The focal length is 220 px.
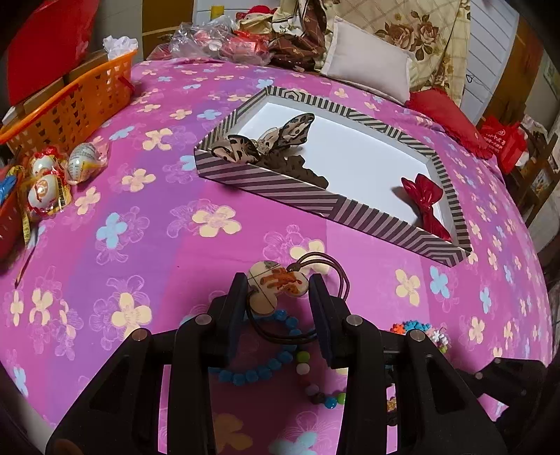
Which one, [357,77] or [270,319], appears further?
[357,77]

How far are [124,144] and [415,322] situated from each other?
0.410m

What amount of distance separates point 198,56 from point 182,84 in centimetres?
30.3

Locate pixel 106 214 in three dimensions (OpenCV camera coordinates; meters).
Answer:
(-0.181, -0.016, 0.177)

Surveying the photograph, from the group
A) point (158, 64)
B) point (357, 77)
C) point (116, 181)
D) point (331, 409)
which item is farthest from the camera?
point (357, 77)

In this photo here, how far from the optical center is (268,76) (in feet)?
1.526

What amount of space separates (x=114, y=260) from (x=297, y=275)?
160 mm

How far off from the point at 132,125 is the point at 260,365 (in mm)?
381

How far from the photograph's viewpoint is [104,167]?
0.211 metres

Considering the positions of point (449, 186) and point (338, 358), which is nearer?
point (338, 358)

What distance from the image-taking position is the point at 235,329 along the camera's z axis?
0.081 meters

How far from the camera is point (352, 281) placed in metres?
0.179

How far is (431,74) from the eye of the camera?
640 mm

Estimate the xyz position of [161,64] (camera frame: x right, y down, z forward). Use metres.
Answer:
(-0.358, -0.508, 0.449)

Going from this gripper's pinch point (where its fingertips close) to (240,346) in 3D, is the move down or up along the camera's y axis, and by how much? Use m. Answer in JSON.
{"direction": "down", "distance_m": 0.049}

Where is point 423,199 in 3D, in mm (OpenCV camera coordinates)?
(191, -39, 234)

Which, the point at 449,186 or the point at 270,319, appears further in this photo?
the point at 449,186

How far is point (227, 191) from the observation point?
21.6cm

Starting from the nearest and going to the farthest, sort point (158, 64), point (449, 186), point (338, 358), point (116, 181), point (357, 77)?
1. point (338, 358)
2. point (116, 181)
3. point (449, 186)
4. point (158, 64)
5. point (357, 77)

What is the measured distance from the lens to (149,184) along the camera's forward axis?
20.7 centimetres

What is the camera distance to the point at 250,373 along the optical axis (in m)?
0.121

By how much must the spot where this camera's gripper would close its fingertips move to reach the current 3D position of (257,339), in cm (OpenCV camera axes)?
(-1.4, 4.5, 1.1)

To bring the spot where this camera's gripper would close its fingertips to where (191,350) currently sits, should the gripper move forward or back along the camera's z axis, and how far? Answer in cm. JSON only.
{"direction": "back", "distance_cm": 7.0}

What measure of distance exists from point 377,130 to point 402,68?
763 millimetres

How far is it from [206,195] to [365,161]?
223 millimetres

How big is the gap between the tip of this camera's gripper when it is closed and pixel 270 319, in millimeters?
37

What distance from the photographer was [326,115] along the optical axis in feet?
1.087
